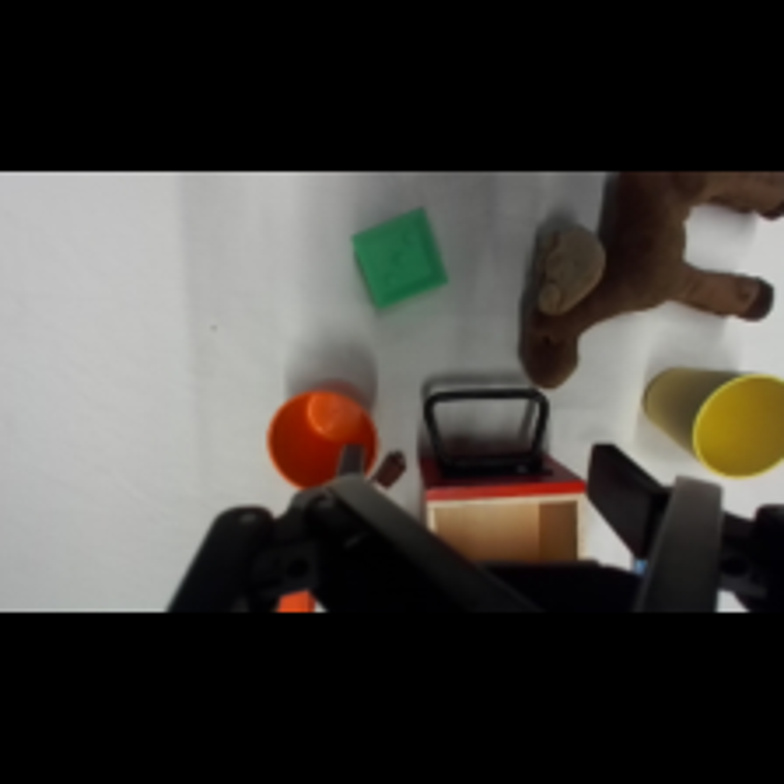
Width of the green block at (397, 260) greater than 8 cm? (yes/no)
No.
